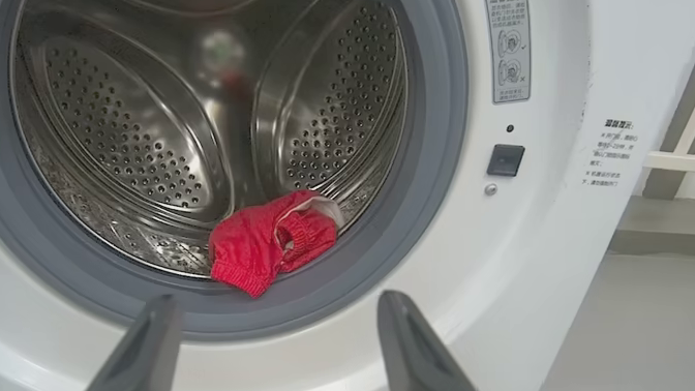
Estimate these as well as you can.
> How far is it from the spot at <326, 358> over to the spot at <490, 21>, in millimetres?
I'd say 273 mm.
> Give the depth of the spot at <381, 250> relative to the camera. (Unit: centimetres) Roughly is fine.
Close to 37 cm.
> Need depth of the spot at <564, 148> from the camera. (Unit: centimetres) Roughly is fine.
35 cm or so.
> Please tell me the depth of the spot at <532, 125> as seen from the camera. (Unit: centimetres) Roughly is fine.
About 36 cm.
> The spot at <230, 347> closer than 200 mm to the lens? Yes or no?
No.
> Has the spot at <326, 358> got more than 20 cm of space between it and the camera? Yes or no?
Yes.
